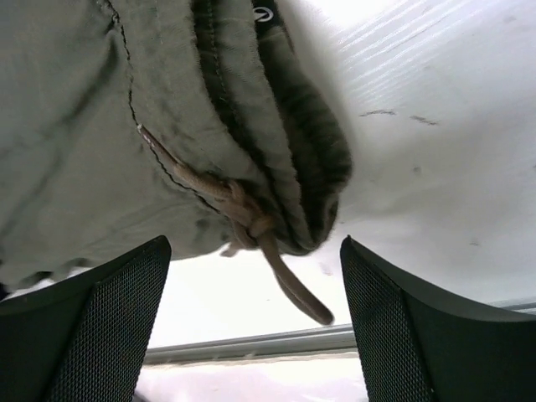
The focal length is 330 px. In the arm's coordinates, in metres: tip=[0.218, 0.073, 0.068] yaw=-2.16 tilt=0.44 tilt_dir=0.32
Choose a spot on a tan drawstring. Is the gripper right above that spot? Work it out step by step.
Tan drawstring: at (252, 224)
Spot straight below the gripper: (254, 242)
Offset right in the image ~ -0.001 m
Offset up in the image ~ 0.012 m
Image right, in the arm's axes = (cos(yaw), sin(yaw)) = (cos(-2.16), sin(-2.16)) = (-0.556, -0.831)
Image up, in the arm's axes = (-sin(yaw), cos(yaw)) = (0.831, -0.556)
Move = offset right * image right + offset up * image up = -0.001 * (-0.556, -0.831) + 0.012 * (0.831, -0.556) = (0.011, -0.006) m
New position = tip + move = (0.218, 0.073) + (0.011, -0.006) = (0.229, 0.067) m
Distance to move = sqrt(0.011**2 + (-0.006)**2) = 0.013 m
Lined up (within 0.02 m)? 0.013 < 0.02, so yes
